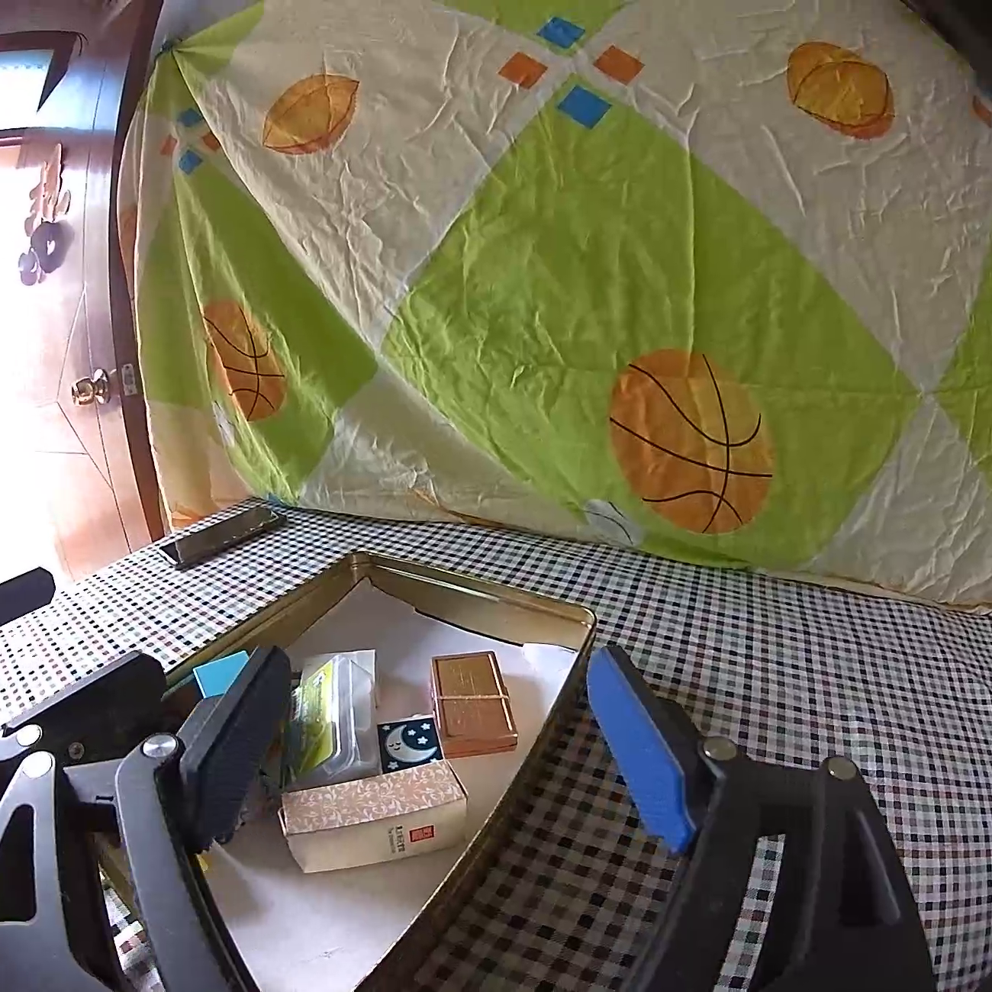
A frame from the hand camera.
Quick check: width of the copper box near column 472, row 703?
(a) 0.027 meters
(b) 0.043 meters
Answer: b
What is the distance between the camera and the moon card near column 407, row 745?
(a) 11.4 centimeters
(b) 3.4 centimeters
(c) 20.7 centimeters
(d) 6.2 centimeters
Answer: c
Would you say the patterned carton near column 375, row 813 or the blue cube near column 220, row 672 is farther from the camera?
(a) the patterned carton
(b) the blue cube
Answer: b
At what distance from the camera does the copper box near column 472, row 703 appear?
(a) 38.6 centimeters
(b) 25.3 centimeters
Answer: b
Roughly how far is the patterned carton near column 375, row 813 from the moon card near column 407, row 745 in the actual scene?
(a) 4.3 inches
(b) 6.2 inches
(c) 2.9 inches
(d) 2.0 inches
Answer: d
